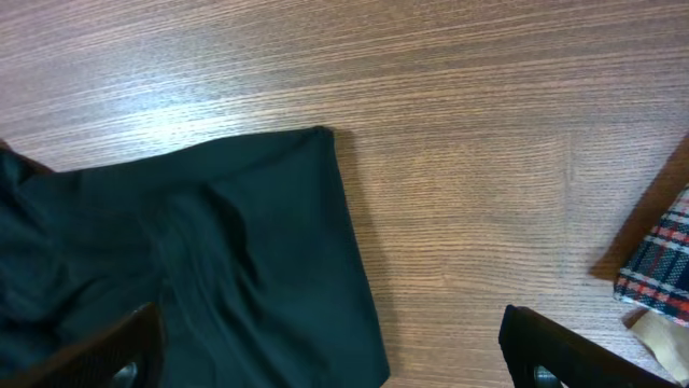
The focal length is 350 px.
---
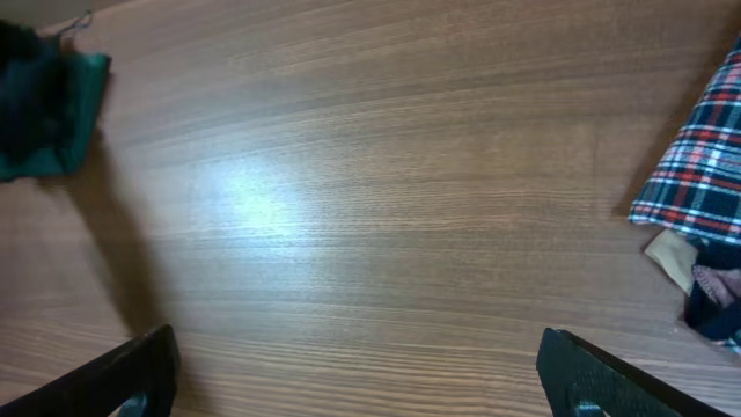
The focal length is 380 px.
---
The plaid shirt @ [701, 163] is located 13.9 inches from the end effector's fingertips.
